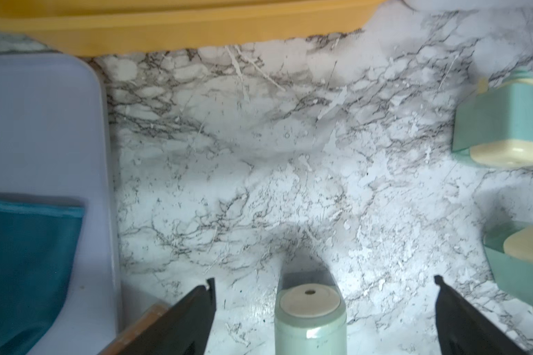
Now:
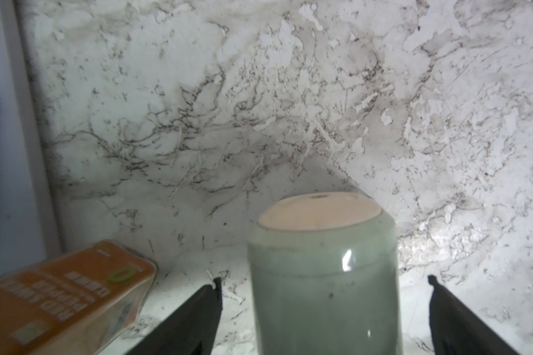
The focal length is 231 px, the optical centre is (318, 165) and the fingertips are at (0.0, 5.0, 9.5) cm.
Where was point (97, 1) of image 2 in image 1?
[167, 142]
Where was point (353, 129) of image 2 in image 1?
[326, 231]
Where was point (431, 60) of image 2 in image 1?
[373, 192]
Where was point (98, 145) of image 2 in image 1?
[157, 236]
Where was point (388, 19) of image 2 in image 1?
[350, 167]
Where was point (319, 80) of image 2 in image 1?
[308, 201]
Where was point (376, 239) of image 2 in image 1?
[338, 319]
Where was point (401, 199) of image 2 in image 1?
[353, 276]
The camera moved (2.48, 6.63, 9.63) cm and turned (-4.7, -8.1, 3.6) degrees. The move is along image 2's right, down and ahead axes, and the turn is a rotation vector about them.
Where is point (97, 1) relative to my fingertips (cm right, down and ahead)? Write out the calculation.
In image 1: (167, 142)
Lens distortion: small
Corrected for the turn = (167, 142) rotated by (4.7, 8.1, -3.6) degrees = (207, 133)
Shift in y = 133 - 1 = 132 px
Pixels from centre = 133 - 165 = -32 px
Depth = (focal length * move down - pixels from centre * move ahead) / shift = (231 * 6.63 - (-32) * 9.63) / 132 = (1531.53 - (-308.16)) / 132 = 1839.69 / 132 = 13.9 cm
Right of the camera ~ -13.3 cm
Down from the camera ~ -9.3 cm
From the fingertips = (right, down, depth) - fingertips = (-13.3, -9.3, 13.9) - (0.0, 5.0, 9.5) = (-13.3, -14.3, 4.4) cm
Between the fingers? no
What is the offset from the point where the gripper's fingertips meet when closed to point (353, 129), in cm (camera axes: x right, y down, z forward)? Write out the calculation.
In image 1: (326, 231)
Lens distortion: small, but non-square pixels can throw off triangulation
Estimated depth ~ 15.0 cm
Right of the camera ~ 2.2 cm
Down from the camera ~ -2.2 cm
From the fingertips = (right, down, depth) - fingertips = (2.2, -2.2, 15.0) - (0.0, 5.0, 9.5) = (2.2, -7.2, 5.5) cm
Between the fingers? no
